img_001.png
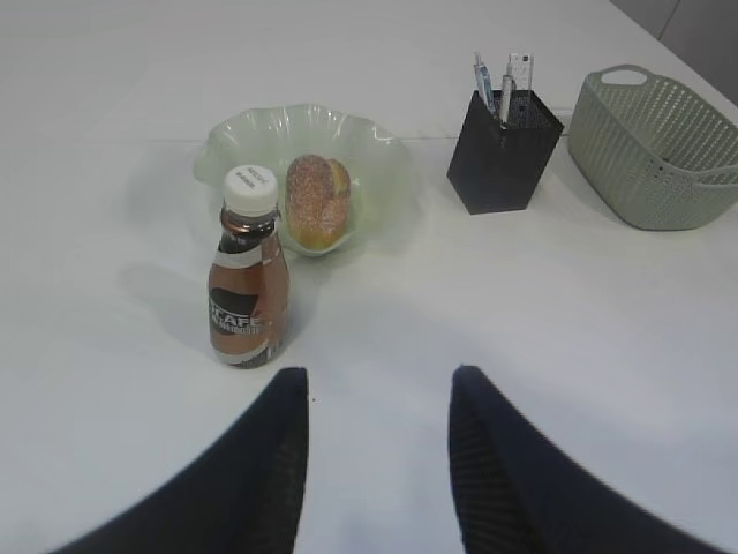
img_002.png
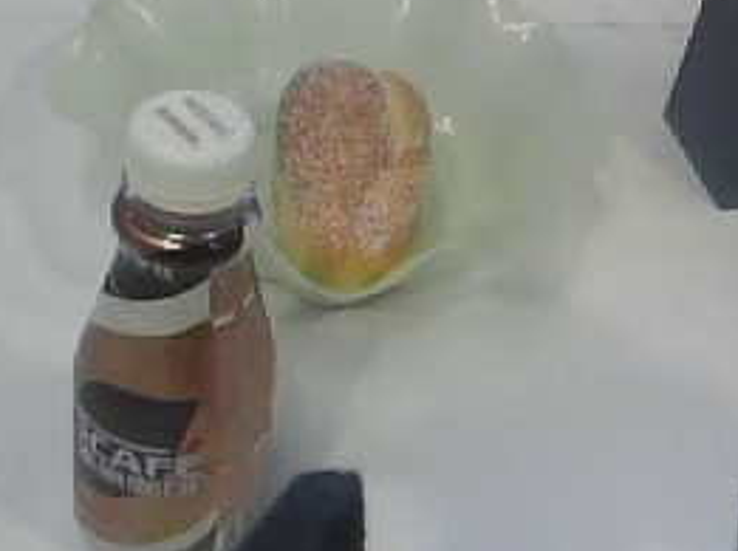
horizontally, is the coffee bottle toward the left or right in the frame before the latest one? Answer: left
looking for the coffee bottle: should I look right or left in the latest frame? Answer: left
